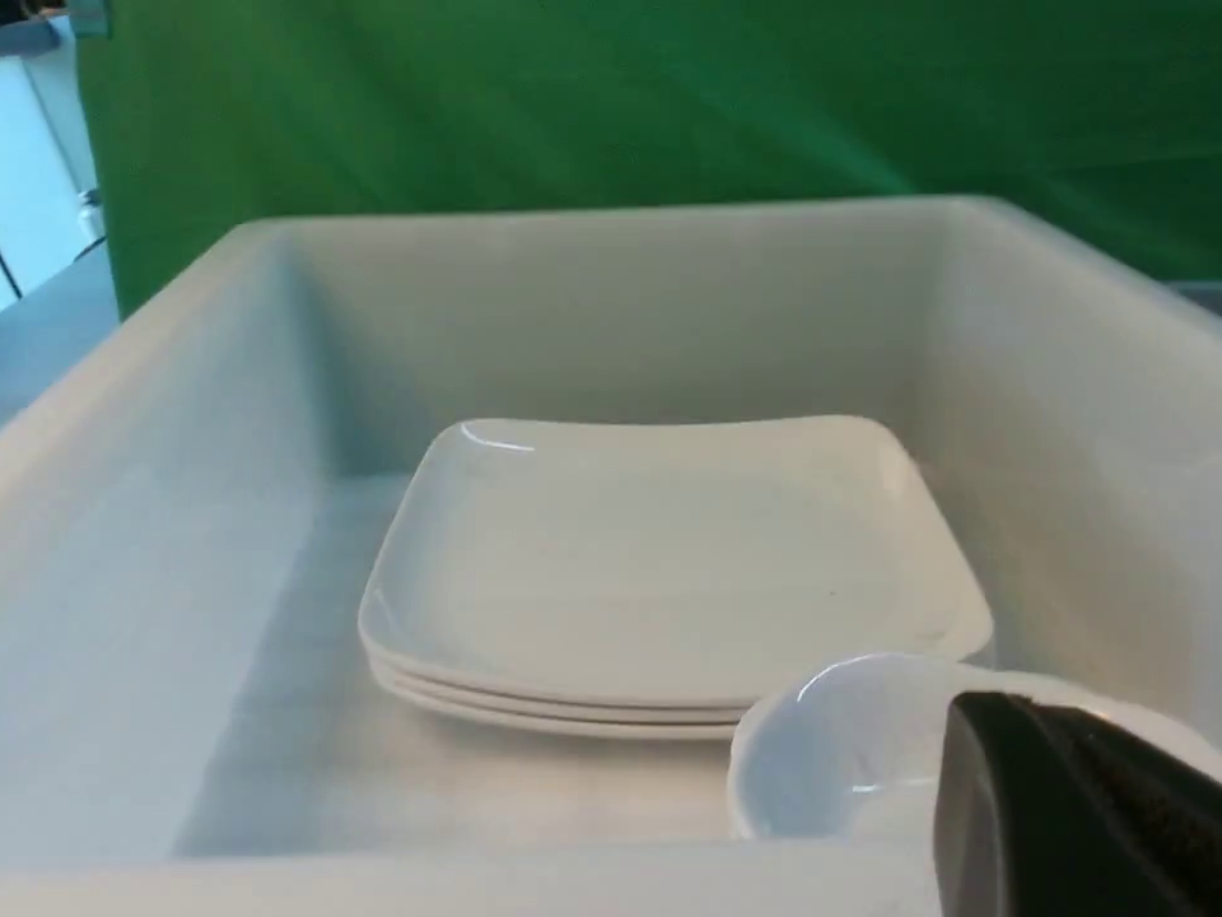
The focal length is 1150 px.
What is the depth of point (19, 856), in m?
0.299
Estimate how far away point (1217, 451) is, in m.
0.369
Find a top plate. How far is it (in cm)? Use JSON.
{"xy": [629, 564], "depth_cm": 49.4}
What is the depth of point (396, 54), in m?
0.588
